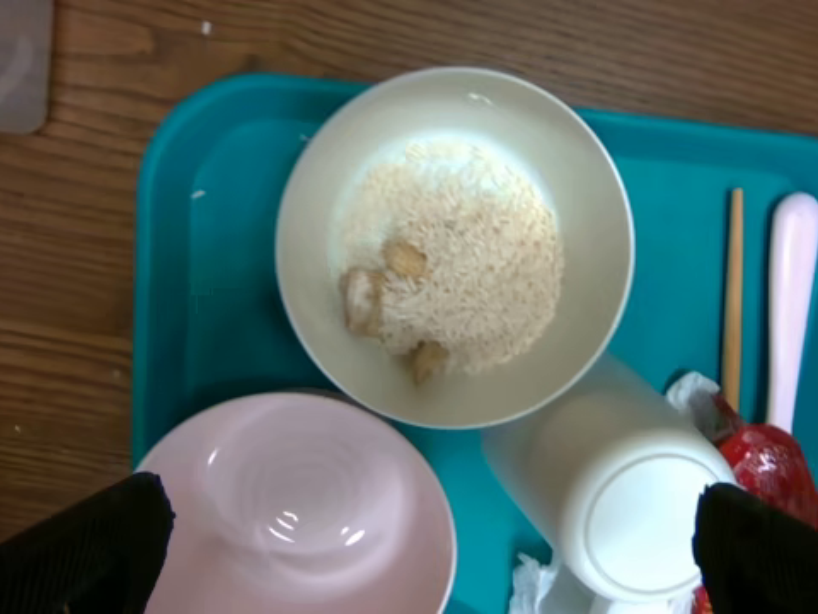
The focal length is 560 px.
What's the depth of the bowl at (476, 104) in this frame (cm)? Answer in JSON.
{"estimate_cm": 19.2}
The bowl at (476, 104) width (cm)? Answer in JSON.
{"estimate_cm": 11.8}
